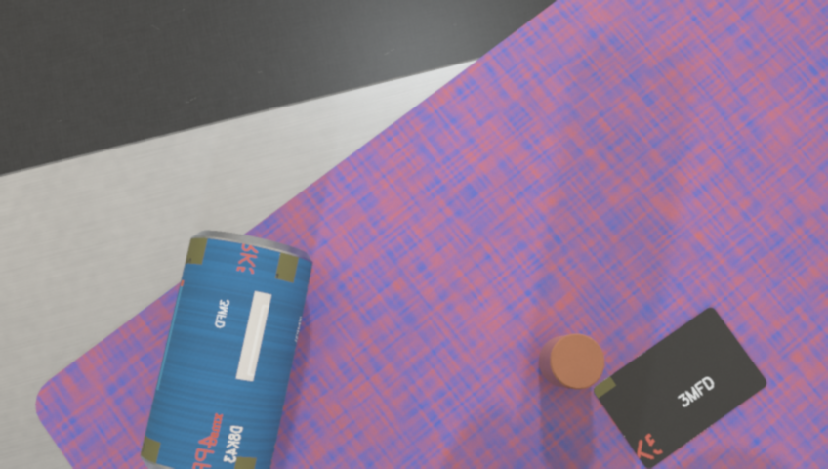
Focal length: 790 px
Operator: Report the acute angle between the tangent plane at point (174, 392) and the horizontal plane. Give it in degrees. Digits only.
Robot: 31
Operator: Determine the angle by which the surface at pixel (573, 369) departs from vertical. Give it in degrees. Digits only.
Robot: 90
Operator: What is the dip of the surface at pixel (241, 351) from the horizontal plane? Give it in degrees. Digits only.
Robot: 21
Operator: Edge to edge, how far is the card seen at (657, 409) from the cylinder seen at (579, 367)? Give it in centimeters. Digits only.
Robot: 0.8
